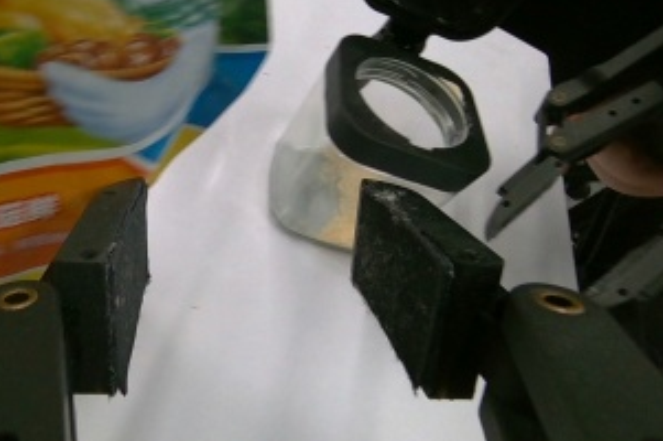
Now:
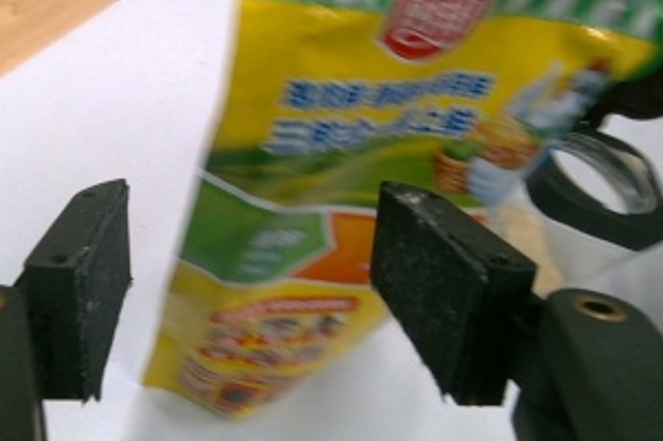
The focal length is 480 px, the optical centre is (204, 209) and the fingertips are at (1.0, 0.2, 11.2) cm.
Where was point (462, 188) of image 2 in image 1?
[59, 118]
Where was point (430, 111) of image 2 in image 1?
out of view
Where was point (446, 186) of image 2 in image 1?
[18, 116]
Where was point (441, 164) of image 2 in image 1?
out of view
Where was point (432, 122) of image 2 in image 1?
out of view
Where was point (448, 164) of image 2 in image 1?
out of view
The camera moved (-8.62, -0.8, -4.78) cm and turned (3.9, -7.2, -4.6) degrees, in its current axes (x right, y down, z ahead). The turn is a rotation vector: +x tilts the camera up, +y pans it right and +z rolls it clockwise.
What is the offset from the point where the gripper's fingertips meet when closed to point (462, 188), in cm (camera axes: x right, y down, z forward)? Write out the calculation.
Same point in image 1: (59, 118)
Lens distortion: small
With the camera's turn undone = (59, 118) rotated by (-3.9, 7.2, 4.6) degrees = (130, 145)
Shift in x = 130 - 462 = -332 px
Pixels from centre = 130 - 204 = -74 px
Depth = (focal length × move right - pixels from centre × move ahead) / shift = (480 × (-8.62) - (-74) × (-4.78)) / (-332) = (-4137.6 - 353.72) / (-332) = -4491.32 / (-332) = 13.5 cm
Right of the camera = (x - centre x) × depth / focal length = (462 - 204) × 13.5 / 480 = 7.3 cm
Down from the camera = (y - centre y) × depth / focal length = (188 - 209) × 13.5 / 480 = -0.6 cm
From the fingertips = (right, down, depth) - fingertips = (7.3, -0.6, 13.5) - (1.0, 0.2, 11.2) = (6.3, -0.8, 2.3) cm
Between the fingers? no
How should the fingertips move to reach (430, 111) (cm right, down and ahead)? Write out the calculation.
Same point in image 1: out of view, so can't triangulate
Depth ≈ 11.8 cm
Right of the camera = (x - centre x) × depth / focal length = (430 - 204) × 11.8 / 480 = 5.6 cm
Down from the camera = (y - centre y) × depth / focal length = (111 - 209) × 11.8 / 480 = -2.4 cm
From the fingertips = (right, down, depth) - fingertips = (5.6, -2.4, 11.8) - (1.0, 0.2, 11.2) = (4.6, -2.6, 0.6) cm
Between the fingers? no
